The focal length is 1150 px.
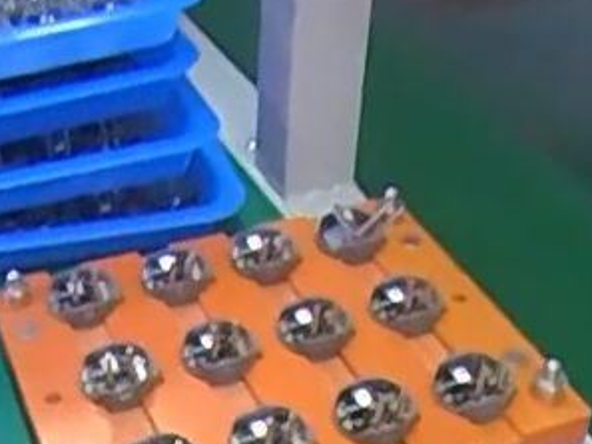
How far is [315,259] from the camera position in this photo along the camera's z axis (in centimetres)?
50.3

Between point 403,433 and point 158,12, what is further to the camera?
point 158,12

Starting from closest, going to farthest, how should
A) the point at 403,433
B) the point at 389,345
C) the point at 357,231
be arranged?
1. the point at 403,433
2. the point at 389,345
3. the point at 357,231

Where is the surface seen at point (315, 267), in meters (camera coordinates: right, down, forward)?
(0.008, 0.020, 0.501)

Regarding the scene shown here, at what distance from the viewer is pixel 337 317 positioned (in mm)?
461

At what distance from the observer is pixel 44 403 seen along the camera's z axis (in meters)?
0.42

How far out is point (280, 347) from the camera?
0.46 metres

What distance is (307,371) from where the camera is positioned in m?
0.44

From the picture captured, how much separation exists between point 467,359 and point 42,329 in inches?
6.51

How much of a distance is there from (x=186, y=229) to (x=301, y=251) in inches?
2.06

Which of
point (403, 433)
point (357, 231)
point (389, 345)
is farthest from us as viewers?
point (357, 231)

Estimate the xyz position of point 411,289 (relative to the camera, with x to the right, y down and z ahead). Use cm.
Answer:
(4.7, 2.8, 48.0)

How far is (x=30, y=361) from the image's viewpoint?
1.432 ft

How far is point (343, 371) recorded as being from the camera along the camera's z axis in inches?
17.49

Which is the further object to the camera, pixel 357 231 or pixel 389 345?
pixel 357 231

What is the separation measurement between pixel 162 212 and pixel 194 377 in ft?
0.35

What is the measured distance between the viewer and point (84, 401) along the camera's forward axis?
0.42m

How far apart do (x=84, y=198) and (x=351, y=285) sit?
0.418 feet

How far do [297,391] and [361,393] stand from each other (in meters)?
0.03

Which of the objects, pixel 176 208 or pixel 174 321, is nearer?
pixel 174 321

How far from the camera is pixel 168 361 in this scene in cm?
44.6

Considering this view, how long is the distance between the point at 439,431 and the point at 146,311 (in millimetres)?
128

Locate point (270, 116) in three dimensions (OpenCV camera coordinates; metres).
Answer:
(-0.013, -0.054, 0.588)
